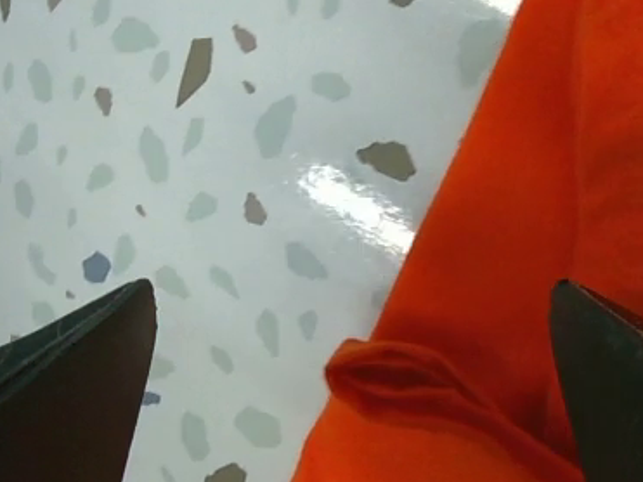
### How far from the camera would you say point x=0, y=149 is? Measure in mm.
It's 292 millimeters away.

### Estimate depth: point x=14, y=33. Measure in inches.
That's 11 inches.

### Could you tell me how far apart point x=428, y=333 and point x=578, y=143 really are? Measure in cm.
About 7 centimeters, straight-line.

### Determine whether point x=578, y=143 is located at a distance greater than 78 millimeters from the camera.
Yes

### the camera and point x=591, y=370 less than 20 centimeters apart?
Yes

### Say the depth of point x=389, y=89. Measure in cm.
20 centimeters from the camera.

